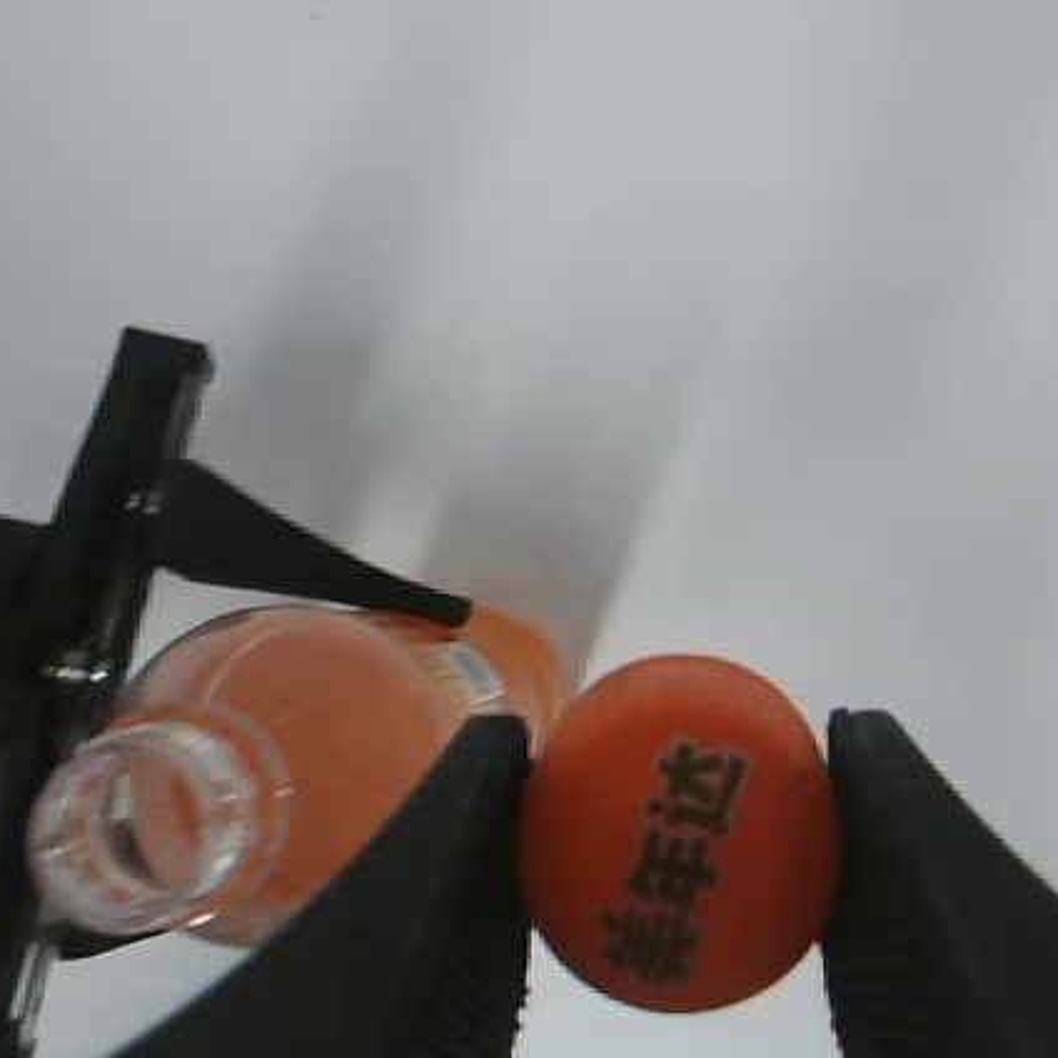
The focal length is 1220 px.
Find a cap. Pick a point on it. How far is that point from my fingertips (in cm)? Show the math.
Where the fingertips would meet: pixel (682, 810), depth ≈ 12.1 cm
Cap: pixel (679, 829), depth ≈ 10.2 cm
Forward = object depth - fingertip depth = 10.2 - 12.1 = -1.9 cm
Right of the fingertips ≈ 0.0 cm
Down from the fingertips ≈ -0.2 cm
Straight-line distance = √(forward² + right² + down²) = √((-1.9)² + 0.0² + (-0.2)²) = 1.9 cm
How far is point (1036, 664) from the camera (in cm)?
39.2
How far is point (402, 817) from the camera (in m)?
0.096
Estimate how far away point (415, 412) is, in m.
0.402
